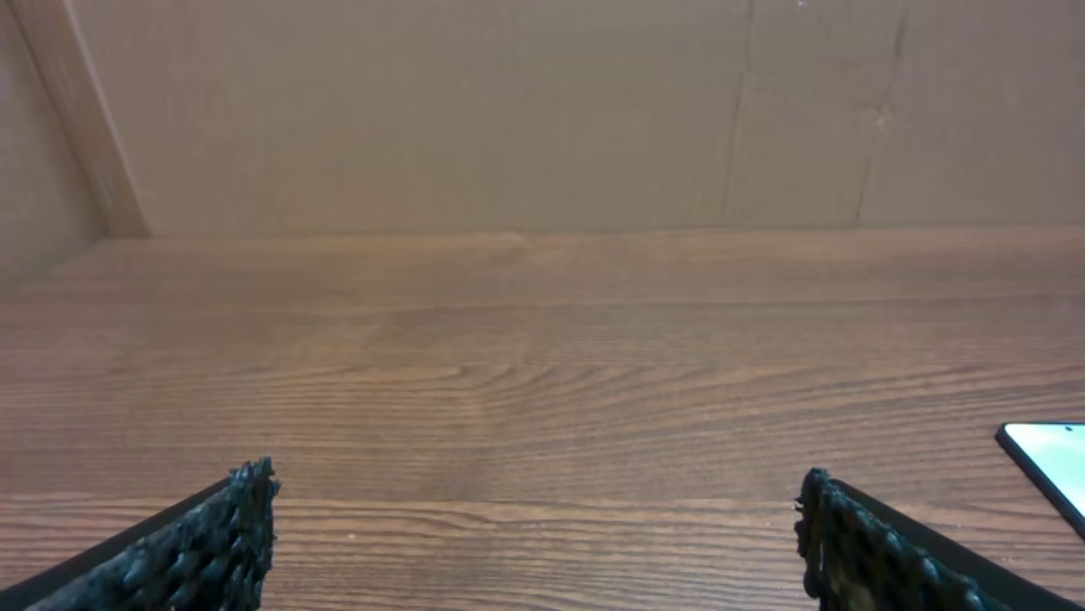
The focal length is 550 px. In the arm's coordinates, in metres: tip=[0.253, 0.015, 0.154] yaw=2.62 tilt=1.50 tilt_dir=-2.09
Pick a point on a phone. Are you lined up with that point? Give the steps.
Phone: at (1041, 443)
Where the gripper would land if lowered straight down: below the picture
Gap right in the picture ≈ 0.278 m
Gap up in the picture ≈ 0.164 m
Picture right, in the arm's axes = (cos(yaw), sin(yaw)) = (cos(2.62), sin(2.62)) = (-0.867, 0.498)
Picture up, in the arm's axes = (-sin(yaw), cos(yaw)) = (-0.498, -0.867)
Move = gap right * picture right + gap up * picture up = 0.278 * (-0.867, 0.498) + 0.164 * (-0.498, -0.867) = (-0.323, -0.004) m
New position = tip + move = (0.253, 0.015) + (-0.323, -0.004) = (-0.070, 0.011) m
Length of the move = sqrt((-0.323)^2 + (-0.004)^2) = 0.323 m
Lined up (within 0.02 m)? 0.323 >= 0.02, so no
